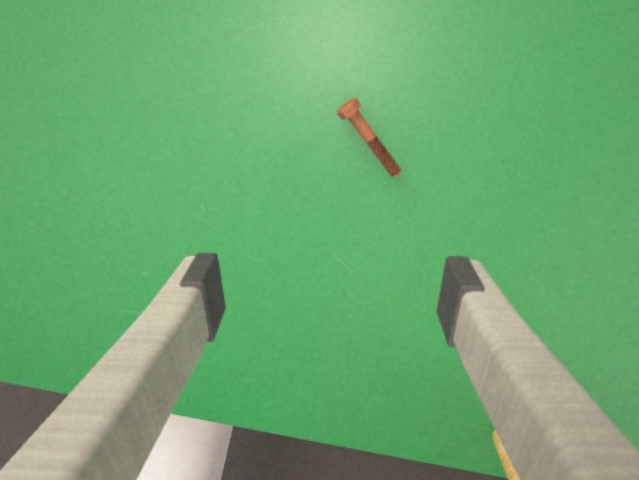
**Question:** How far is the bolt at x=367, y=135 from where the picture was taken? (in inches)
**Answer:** 5.5 inches.

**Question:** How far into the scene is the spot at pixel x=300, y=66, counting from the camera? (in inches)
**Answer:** 5.3 inches.

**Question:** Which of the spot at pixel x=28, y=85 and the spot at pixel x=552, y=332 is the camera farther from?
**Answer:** The spot at pixel x=552, y=332.

